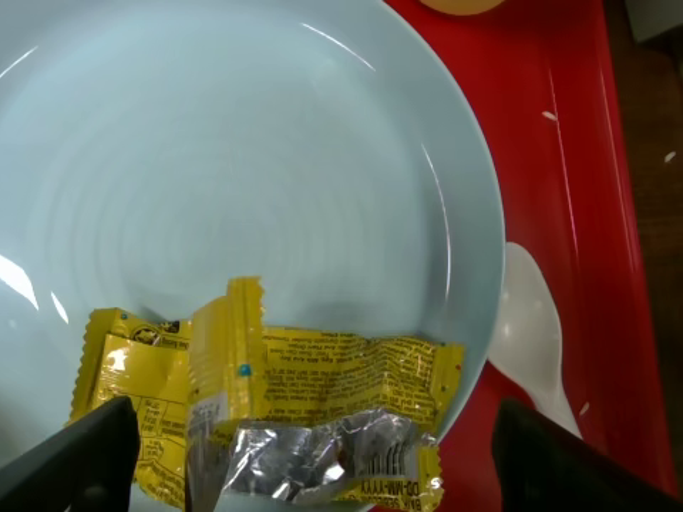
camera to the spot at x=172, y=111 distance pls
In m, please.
Somewhere near 0.149 metres.
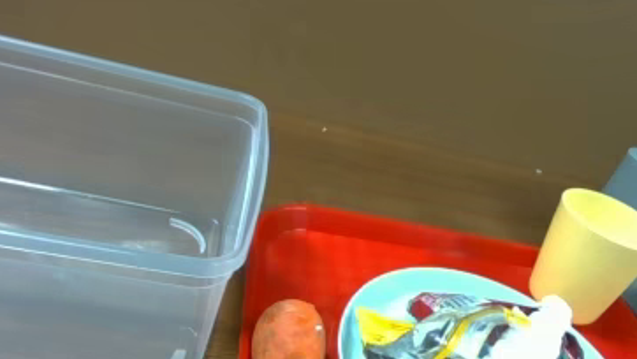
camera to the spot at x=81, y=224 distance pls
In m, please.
Somewhere near 0.387 metres.
